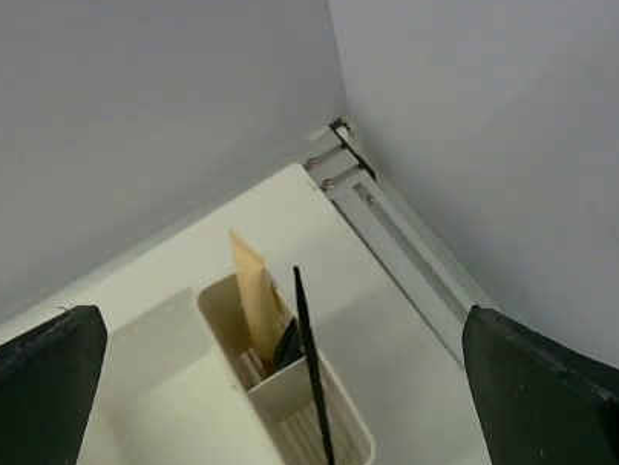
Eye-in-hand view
Operator: Quick one: depth of the white box located at <178, 438> (millimetres)? A rough figure will do. Answer in JSON.
Robot: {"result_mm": 437}
Operator: Calculate the distance from the white box located at <178, 438> to the tan flat stick located at <252, 292>. Report lengths in millimetres. A rough figure will do. Answer in JSON.
Robot: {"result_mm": 177}
Operator: what is distance of the tan flat stick located at <252, 292> to the camera
Report lengths in millimetres. A rough figure will do. Answer in JSON.
Robot: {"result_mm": 324}
Operator: Depth to the black pencil located at <313, 376>, please. Report lengths in millimetres. A rough figure will do. Answer in JSON.
Robot: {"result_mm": 319}
Operator: How far does the point at <540, 85> lie from the point of view of this shot (millimetres)? A rough figure will do. Answer in JSON.
Robot: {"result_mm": 301}
Operator: Which is further off, the point at <343, 422> or the point at <115, 252>? Answer in JSON.
Robot: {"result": "point at <115, 252>"}
Operator: How far back is the point at <58, 203> relative to the point at <610, 424>, as seen by the camera (millimetres)? A rough figure will do. Answer in JSON.
Robot: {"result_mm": 391}
Operator: what depth is the point at <322, 207> at
Report lengths in millimetres. A rough figure will do. Answer in JSON.
Robot: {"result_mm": 520}
